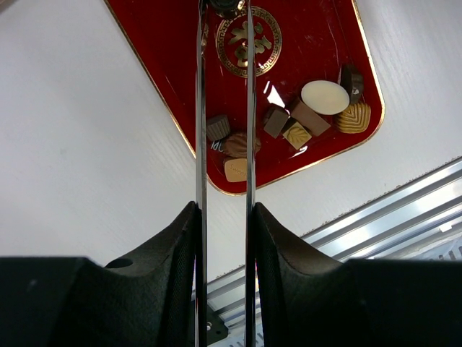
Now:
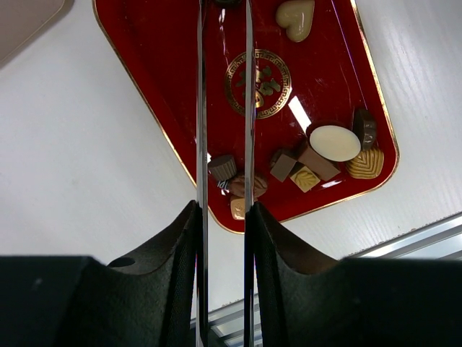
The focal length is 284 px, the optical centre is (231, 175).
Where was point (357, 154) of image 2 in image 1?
[346, 107]
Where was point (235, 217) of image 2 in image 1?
[229, 179]
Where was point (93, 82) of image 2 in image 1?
[82, 43]
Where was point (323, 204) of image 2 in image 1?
[313, 161]
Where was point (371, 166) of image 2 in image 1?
[359, 120]
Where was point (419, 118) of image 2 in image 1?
[401, 74]
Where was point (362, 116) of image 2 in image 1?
[350, 70]
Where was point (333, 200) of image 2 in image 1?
[323, 156]
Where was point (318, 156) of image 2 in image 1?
[310, 110]
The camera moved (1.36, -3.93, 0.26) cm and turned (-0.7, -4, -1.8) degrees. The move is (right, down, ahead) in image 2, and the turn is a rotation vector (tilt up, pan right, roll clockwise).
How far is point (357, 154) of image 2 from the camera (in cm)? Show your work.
Match in image 1: (346, 107)
Lens distortion: small
Without the rotation = (346, 107) rotated by (0.7, 4, 1.8) degrees = (372, 105)
Disparity in y = 105 - 154 = -49 px
Pixels from centre = 105 - 175 = -70 px
Depth = (focal length × move down - pixels from centre × move ahead) / disparity = (284 × (-3.93) - (-70) × 0.26) / (-49) = (-1116.12 - (-18.2)) / (-49) = -1097.92 / (-49) = 22.4 cm
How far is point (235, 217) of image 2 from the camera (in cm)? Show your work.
Match in image 1: (229, 179)
Lens distortion: small
Without the rotation = (229, 179) rotated by (0.7, 4, 1.8) degrees = (249, 176)
Disparity in y = 176 - 217 = -41 px
Pixels from centre = 176 - 175 = 1 px
Depth = (focal length × move down - pixels from centre × move ahead) / disparity = (284 × (-3.93) - 1 × 0.26) / (-41) = (-1116.12 - 0.26) / (-41) = -1116.38 / (-41) = 27.2 cm
